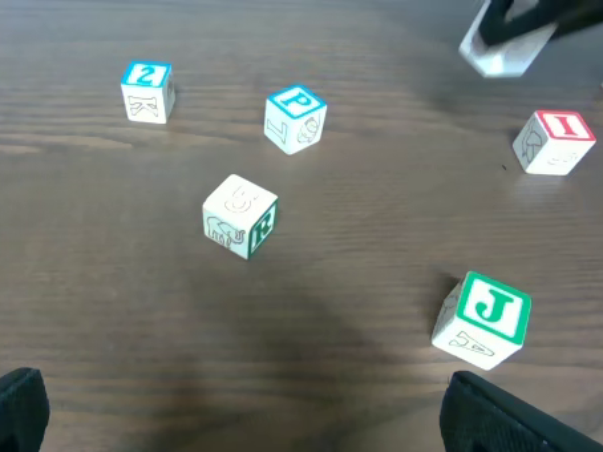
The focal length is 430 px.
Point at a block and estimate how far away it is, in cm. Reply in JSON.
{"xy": [484, 317], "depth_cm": 19.3}
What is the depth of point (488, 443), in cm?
7.8
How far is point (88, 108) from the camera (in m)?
0.321
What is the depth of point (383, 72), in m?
0.360
